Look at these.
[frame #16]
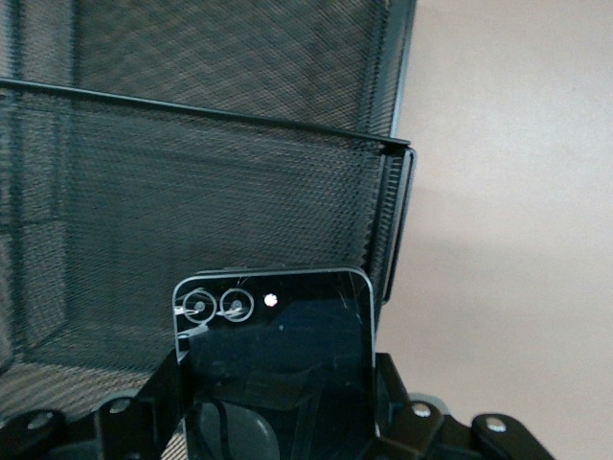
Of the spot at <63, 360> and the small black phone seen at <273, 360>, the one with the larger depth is the spot at <63, 360>.
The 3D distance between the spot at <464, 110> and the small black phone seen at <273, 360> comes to 11.5 in.
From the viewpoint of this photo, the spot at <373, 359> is 5.5 in away.
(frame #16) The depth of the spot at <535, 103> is 13.2 in.
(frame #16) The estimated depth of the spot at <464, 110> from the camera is 13.1 in.
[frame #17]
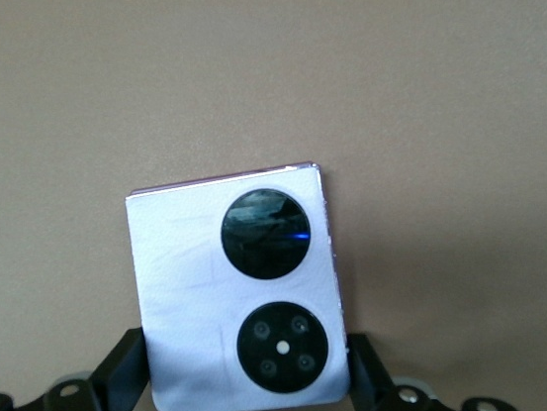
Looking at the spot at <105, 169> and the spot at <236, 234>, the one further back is the spot at <105, 169>.
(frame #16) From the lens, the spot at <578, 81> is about 13.1 in away.
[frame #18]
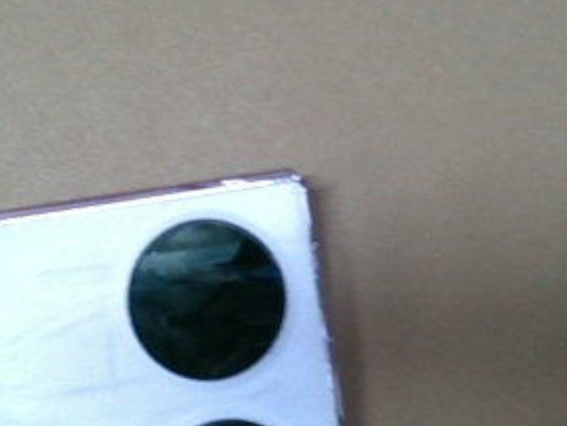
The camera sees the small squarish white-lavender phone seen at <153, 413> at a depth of 5.9 in.
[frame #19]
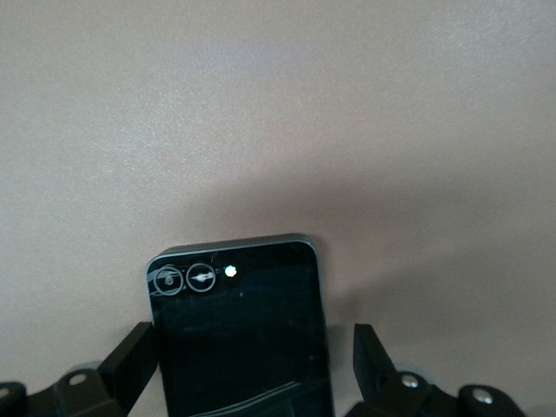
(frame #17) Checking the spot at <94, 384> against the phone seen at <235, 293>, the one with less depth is the spot at <94, 384>.
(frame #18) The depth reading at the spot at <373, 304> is 6.6 in.
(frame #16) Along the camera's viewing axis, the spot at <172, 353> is 5.9 in out.
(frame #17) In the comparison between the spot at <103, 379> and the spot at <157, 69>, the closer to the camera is the spot at <103, 379>.
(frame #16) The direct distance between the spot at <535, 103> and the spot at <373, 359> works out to 12.3 in.
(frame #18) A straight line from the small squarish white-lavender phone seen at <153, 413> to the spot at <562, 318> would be 3.5 in long.
